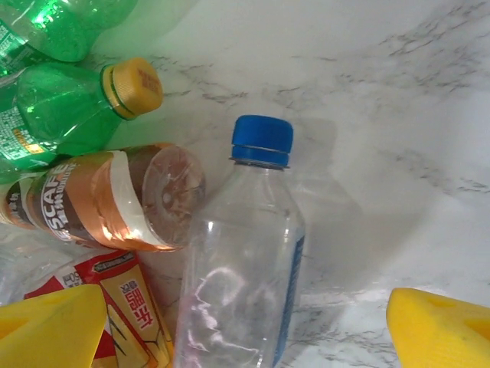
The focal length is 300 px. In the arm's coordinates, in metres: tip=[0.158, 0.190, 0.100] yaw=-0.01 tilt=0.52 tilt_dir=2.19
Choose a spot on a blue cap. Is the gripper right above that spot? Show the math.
Blue cap: at (262, 138)
Where the gripper would land: (280, 264)
Gap right in the image ≈ -0.010 m
Gap up in the image ≈ 0.059 m
Image right, in the arm's axes = (cos(yaw), sin(yaw)) = (cos(-0.01), sin(-0.01)) = (1.000, -0.010)
Image up, in the arm's axes = (-sin(yaw), cos(yaw)) = (0.010, 1.000)
Move = gap right × image right + gap up × image up = -0.010 × (1.000, -0.010) + 0.059 × (0.010, 1.000) = (-0.009, 0.059) m
New position = tip + move = (0.158, 0.190) + (-0.009, 0.059) = (0.149, 0.249) m
Distance to move = √((-0.009)² + 0.059²) = 0.060 m
Lined up (within 0.02 m)? 0.060 ≥ 0.02, so no
